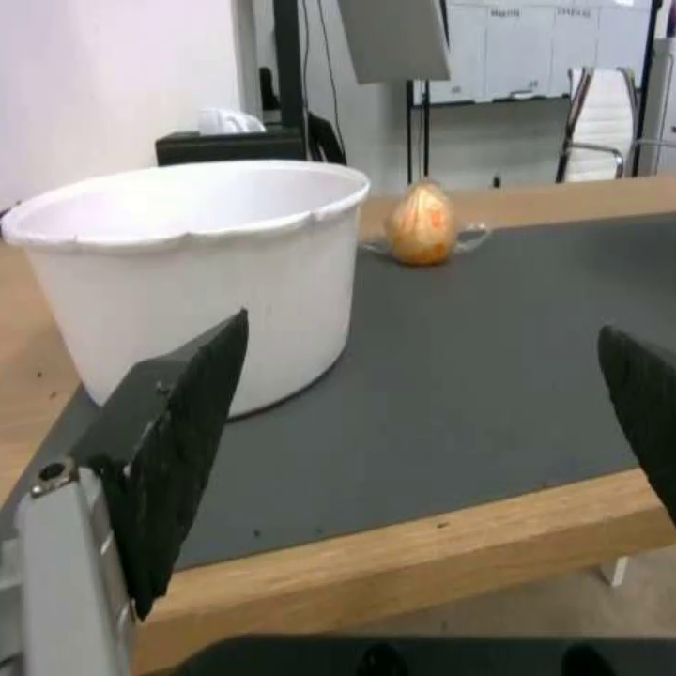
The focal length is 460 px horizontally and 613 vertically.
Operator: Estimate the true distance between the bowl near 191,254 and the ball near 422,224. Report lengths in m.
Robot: 0.294 metres.
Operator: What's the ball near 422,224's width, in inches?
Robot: 2.9 inches.
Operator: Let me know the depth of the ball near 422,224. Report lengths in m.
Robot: 0.478 metres.
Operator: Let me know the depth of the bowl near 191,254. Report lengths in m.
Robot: 0.223 metres.
